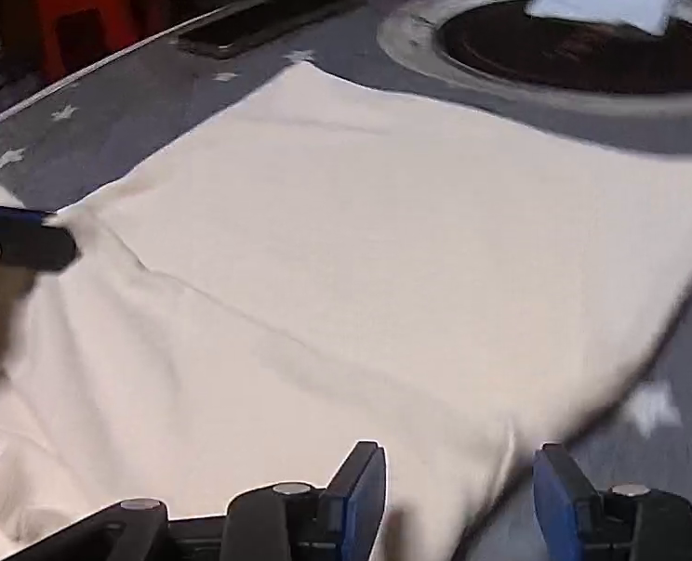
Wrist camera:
> What's the camera depth reading for the spot at pixel 549,437? Use centimeters.
20.4 cm
> I want the one farther from the camera, the spot at pixel 224,385 or the spot at pixel 66,276.
the spot at pixel 66,276
> How far into the scene is the spot at pixel 86,262, counting from the camera? Use centimeters.
28.9 cm
> Depth to the spot at pixel 385,272, please. Use centimeters.
27.9 cm
> What's the distance between the spot at pixel 66,276 and the spot at pixel 549,437? Use centimeters.
20.6 cm
